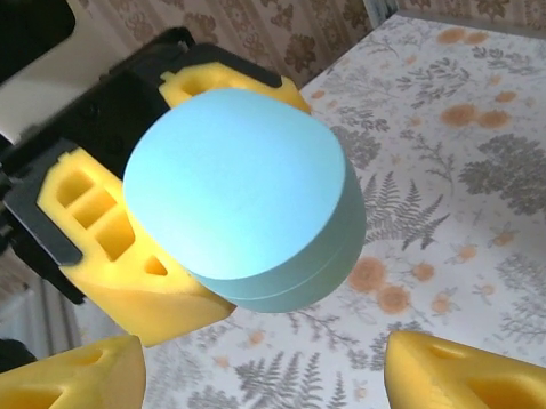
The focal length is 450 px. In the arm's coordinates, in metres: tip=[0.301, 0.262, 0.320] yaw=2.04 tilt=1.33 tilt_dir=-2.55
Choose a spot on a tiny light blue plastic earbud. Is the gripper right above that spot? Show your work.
Tiny light blue plastic earbud: pixel (239, 182)
Spot straight below the gripper: (264, 354)
Gap right in the picture ≈ 0.011 m, after correcting for the viewing angle (in raw pixels, the point is left of the landing spot)
Gap up in the picture ≈ 0.016 m
Picture right, in the arm's axes = (cos(yaw), sin(yaw)) = (cos(2.04), sin(2.04)) = (-0.452, 0.892)
Picture up, in the arm's axes = (-sin(yaw), cos(yaw)) = (-0.892, -0.452)
Move = gap right * picture right + gap up * picture up = 0.011 * (-0.452, 0.892) + 0.016 * (-0.892, -0.452) = (-0.019, 0.003) m
New position = tip + move = (0.301, 0.262) + (-0.019, 0.003) = (0.282, 0.265) m
Distance to move = sqrt((-0.019)^2 + 0.003^2) = 0.019 m
Lined up (within 0.02 m)? 0.019 < 0.02, so yes
